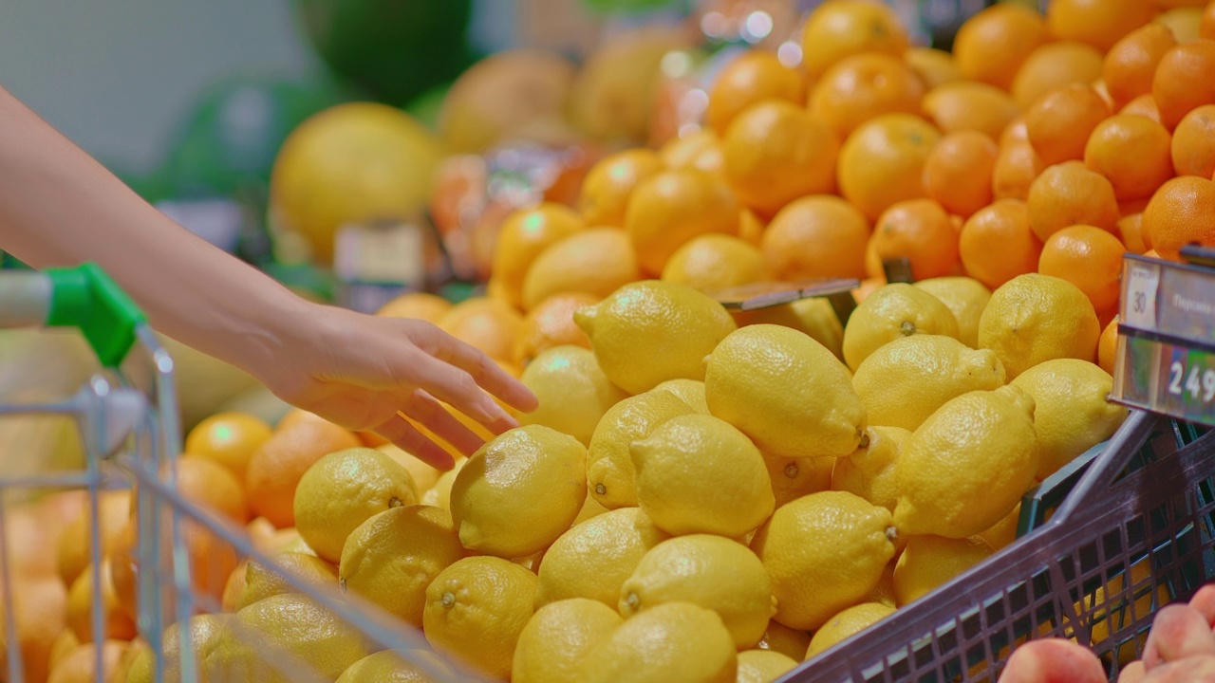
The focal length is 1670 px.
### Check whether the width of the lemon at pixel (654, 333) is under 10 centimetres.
yep

